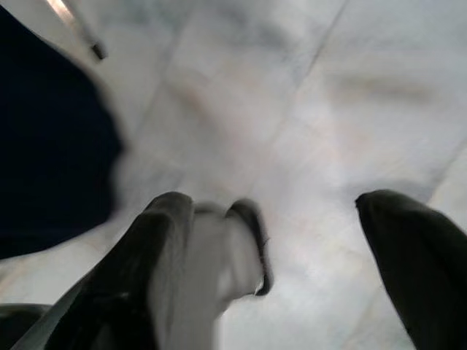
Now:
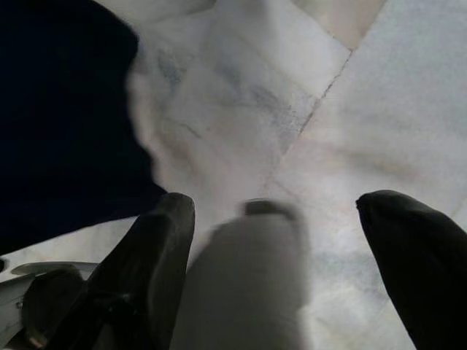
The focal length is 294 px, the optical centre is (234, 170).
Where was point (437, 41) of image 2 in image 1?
out of view
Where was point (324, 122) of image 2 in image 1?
[335, 52]
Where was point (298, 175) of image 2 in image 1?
[315, 108]
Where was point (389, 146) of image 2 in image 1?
[400, 69]
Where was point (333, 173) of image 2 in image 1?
[349, 102]
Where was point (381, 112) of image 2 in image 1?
[389, 36]
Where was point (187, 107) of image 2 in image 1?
[192, 52]
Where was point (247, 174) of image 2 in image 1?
[264, 114]
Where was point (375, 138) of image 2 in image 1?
[386, 62]
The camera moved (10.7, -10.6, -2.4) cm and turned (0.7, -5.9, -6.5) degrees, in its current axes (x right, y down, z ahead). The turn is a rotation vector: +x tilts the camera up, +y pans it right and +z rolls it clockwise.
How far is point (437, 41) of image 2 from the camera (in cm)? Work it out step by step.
Match in image 1: out of view, so can't triangulate
Depth by eye ≈ 55.2 cm
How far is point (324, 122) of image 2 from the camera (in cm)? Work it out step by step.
Match in image 1: (335, 52)
Lens distortion: small
Corrected for the turn = (335, 52) rotated by (-0.7, 5.9, 6.5) degrees = (383, 65)
Shift in x = 383 - 324 = 59 px
Pixels from centre = 383 - 234 = 149 px
Depth = (focal length × move right - pixels from centre × move ahead) / shift = (294 × 10.7 - 149 × (-2.4)) / 59 = (3145.8 - (-357.6)) / 59 = 3503.4 / 59 = 59.4 cm
